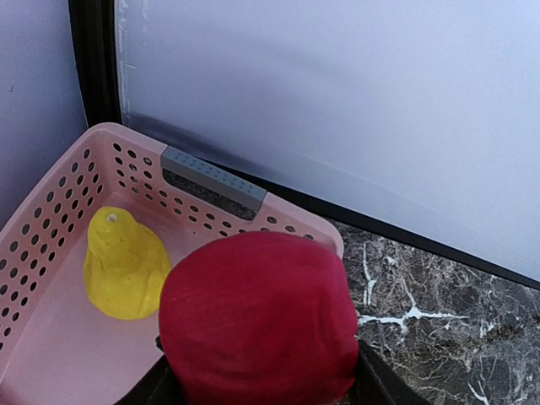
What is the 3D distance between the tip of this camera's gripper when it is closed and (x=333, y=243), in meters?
0.117

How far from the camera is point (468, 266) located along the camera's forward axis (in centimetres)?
34.3

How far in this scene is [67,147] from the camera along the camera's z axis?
0.248 metres

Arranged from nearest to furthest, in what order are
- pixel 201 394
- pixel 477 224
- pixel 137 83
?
pixel 201 394, pixel 137 83, pixel 477 224

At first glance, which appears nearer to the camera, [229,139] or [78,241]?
[78,241]

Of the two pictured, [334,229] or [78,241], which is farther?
[78,241]

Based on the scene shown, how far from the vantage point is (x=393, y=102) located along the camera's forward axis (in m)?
0.222

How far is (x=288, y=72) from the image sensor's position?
0.223m

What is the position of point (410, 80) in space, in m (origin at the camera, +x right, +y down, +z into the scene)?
(0.121, -0.101, 0.201)

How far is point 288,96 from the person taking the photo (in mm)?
242

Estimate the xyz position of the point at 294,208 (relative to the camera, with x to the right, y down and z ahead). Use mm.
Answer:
(22, 4, 201)

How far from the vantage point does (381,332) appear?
0.257m

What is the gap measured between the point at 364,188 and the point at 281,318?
27.0 centimetres

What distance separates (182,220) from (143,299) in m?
0.090

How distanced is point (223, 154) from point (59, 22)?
21.8cm

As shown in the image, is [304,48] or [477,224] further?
[477,224]

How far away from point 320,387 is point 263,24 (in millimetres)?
226

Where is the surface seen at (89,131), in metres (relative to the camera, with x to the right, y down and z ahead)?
(-0.132, -0.055, 0.189)

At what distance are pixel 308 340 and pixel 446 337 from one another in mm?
311

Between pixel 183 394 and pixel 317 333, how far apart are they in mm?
41

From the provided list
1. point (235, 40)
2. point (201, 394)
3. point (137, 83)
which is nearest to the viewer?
point (201, 394)

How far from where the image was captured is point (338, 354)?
0.075 metres

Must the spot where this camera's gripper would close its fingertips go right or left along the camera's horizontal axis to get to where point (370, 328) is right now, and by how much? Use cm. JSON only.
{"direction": "right", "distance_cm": 10.5}

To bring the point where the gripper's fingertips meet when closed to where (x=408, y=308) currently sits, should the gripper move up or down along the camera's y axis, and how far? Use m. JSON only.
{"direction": "down", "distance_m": 0.062}

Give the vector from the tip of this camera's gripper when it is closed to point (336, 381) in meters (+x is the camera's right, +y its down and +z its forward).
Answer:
(0.019, -0.001, -0.020)

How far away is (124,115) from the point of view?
0.293 metres

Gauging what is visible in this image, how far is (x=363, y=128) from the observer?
25.2 centimetres
